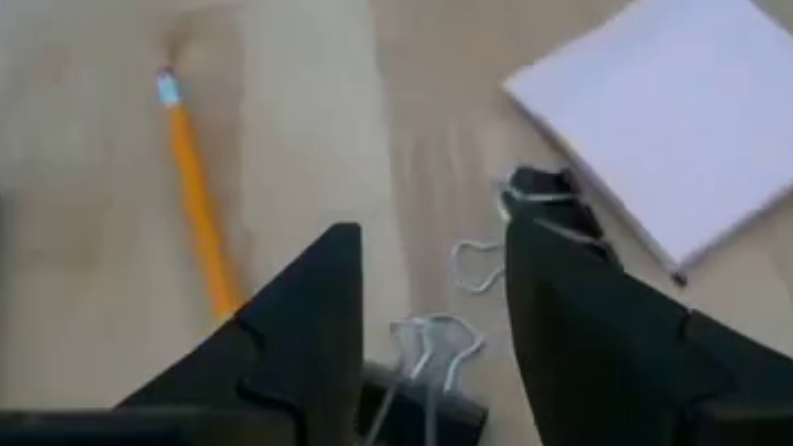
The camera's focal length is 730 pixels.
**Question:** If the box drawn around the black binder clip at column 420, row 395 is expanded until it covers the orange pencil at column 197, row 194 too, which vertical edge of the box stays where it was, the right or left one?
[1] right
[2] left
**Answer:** 1

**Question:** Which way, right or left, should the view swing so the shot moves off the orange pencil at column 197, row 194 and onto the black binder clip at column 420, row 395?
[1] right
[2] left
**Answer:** 1

